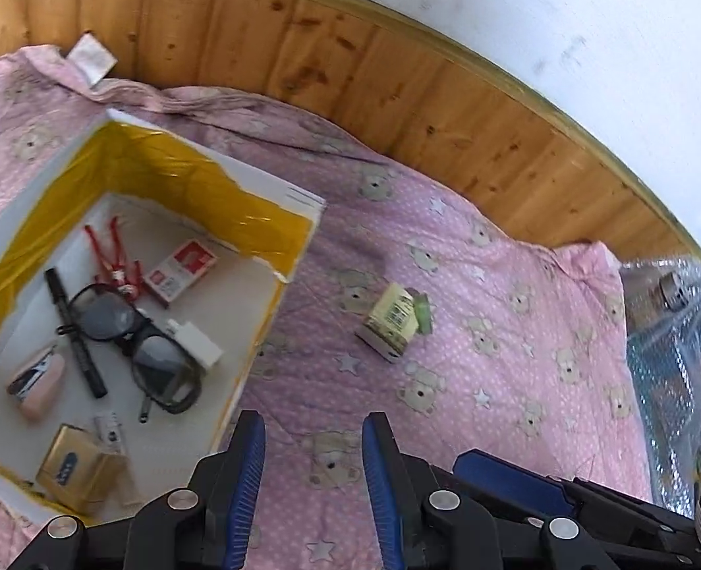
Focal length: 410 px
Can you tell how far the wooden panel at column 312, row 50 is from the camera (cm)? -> Approx. 42.0 cm
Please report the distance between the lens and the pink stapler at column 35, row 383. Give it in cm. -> Approx. 24.7 cm
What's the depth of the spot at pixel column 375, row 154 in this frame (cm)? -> Approx. 52.3 cm
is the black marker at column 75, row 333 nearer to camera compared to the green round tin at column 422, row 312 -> Yes
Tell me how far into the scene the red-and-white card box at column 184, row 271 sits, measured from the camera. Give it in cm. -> Approx. 36.4 cm
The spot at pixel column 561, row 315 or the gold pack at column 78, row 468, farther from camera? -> The spot at pixel column 561, row 315
